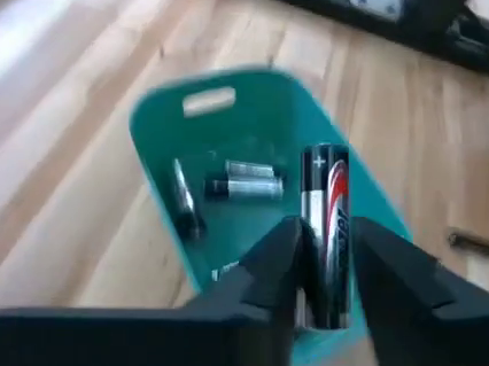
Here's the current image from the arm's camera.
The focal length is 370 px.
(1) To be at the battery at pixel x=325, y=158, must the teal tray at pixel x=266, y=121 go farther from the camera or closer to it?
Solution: Closer
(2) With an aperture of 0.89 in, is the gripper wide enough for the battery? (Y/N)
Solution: Y
